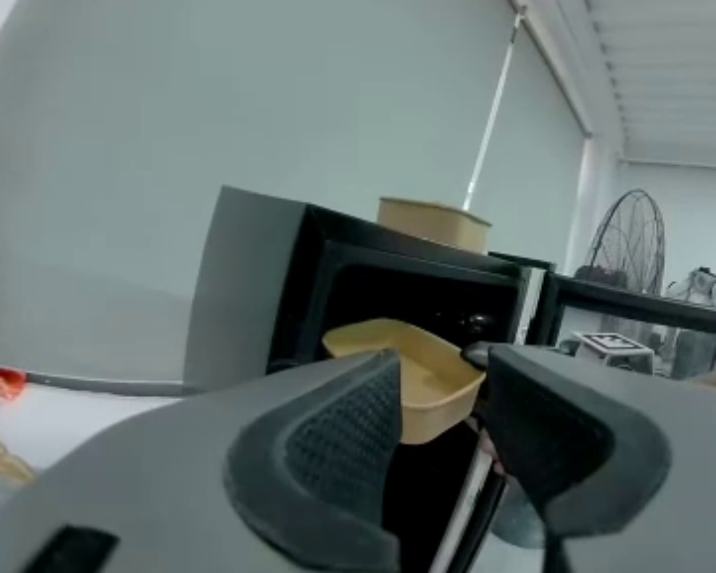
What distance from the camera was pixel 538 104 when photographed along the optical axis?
4.943 feet

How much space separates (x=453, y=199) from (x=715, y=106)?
293.8 cm

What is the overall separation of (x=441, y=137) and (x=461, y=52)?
44.9 centimetres

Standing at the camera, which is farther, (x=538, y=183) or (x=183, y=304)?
(x=538, y=183)

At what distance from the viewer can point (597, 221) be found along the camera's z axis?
2.31 meters

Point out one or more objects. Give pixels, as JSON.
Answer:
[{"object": "held container", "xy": [413, 365]}]

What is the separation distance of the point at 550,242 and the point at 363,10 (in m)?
2.22

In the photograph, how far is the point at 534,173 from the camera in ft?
5.57

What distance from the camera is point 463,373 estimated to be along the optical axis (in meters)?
0.30

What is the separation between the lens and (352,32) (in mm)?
776

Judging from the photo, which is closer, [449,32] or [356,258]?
[356,258]

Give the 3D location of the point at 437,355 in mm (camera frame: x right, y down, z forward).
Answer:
(83, 79, 329)

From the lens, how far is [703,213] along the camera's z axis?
77.91 inches

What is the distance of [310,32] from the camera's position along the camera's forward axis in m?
0.72

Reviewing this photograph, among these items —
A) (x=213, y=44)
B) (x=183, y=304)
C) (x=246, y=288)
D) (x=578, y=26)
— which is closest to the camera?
(x=246, y=288)

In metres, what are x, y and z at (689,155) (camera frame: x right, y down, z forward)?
(3.862, -1.325, 1.910)

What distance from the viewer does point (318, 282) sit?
0.22m

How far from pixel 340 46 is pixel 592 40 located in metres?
2.10
